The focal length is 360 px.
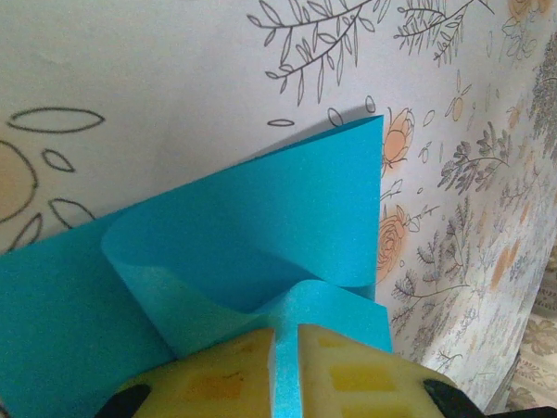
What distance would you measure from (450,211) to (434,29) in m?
0.088

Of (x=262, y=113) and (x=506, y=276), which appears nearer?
(x=262, y=113)

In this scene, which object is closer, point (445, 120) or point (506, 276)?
point (445, 120)

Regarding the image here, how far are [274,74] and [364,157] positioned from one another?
37 mm

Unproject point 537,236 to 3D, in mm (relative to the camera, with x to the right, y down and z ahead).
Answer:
(290, 31, 399)

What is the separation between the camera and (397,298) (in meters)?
0.151

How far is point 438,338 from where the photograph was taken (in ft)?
0.711

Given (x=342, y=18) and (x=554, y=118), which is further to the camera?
(x=554, y=118)

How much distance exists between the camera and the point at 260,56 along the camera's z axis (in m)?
0.069

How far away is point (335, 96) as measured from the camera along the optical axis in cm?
8.8

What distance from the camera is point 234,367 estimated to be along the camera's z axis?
0.071 metres

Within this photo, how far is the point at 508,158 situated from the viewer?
0.220m

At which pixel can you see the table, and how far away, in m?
(165, 72), 0.057 m

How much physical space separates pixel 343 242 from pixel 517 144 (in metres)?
0.190

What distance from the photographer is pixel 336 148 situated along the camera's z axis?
3.51 inches

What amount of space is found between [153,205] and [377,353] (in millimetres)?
53

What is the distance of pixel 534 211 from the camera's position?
0.343m

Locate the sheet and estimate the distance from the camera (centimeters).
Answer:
[258,211], 7.7 centimeters

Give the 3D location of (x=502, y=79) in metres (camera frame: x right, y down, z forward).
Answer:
(0.108, -0.063, 0.173)
